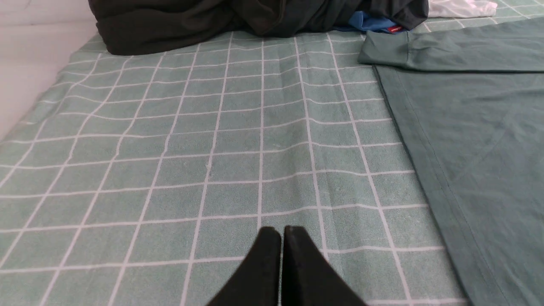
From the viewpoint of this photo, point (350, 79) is 0.451m away.
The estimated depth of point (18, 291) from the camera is 0.260m.
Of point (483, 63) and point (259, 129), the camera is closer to point (259, 129).
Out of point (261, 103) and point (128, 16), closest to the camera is point (261, 103).
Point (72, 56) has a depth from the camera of 0.572m.
